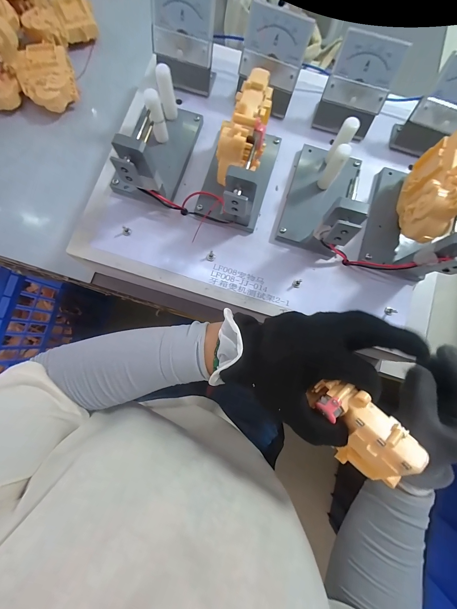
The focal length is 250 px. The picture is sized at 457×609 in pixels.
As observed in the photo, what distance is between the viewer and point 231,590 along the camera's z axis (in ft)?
0.516

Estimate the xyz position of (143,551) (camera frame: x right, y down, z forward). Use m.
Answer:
(-0.052, 0.150, 0.151)

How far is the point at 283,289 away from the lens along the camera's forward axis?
27.0 cm

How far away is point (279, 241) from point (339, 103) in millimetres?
164

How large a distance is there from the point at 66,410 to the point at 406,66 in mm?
457

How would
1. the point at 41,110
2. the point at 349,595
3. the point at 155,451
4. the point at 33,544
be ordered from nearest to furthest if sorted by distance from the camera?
the point at 33,544
the point at 155,451
the point at 349,595
the point at 41,110

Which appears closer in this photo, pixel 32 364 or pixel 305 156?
pixel 32 364

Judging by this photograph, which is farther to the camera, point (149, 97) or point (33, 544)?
point (149, 97)

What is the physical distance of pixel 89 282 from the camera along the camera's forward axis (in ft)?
1.098

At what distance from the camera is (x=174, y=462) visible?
217 mm

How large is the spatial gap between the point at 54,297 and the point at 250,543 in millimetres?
633

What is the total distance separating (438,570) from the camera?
507mm

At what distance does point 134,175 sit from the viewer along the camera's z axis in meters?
0.217

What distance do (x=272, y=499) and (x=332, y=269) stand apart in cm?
23.6

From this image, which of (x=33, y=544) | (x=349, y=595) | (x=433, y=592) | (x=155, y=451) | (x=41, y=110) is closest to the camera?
(x=33, y=544)

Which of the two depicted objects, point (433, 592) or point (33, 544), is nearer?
point (33, 544)

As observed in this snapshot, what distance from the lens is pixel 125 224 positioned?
275 millimetres

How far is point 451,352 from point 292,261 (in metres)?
0.161

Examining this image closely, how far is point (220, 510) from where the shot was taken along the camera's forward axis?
0.201 m

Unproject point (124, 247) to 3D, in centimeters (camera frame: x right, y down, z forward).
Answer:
(-11.3, -6.2, 27.1)

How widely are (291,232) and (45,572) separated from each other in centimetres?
30.0

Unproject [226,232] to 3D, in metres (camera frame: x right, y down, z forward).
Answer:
(-0.002, -0.079, 0.276)

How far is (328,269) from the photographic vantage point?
0.273 metres
